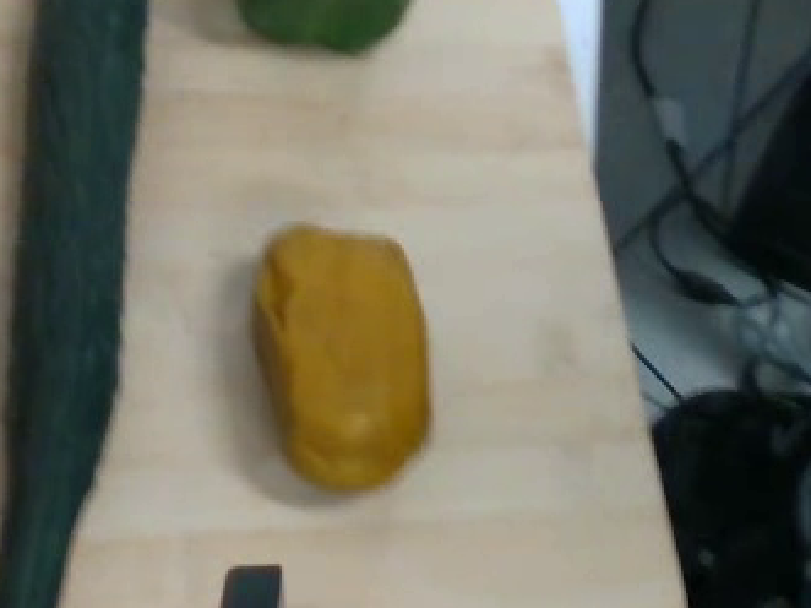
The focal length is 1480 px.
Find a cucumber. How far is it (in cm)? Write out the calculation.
Location: (74, 243)
Opposite edges: (16, 274), (121, 284)
Apparent size = sqrt((121 - 16)**2 + (284 - 274)**2) = 105 px
Actual size ~ 3.3 cm
Distance = focal length * actual size / apparent size = 1480 * 3.3 / 105 = 46.5 cm
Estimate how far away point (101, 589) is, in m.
0.467
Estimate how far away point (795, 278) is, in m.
1.331
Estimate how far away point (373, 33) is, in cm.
55.1
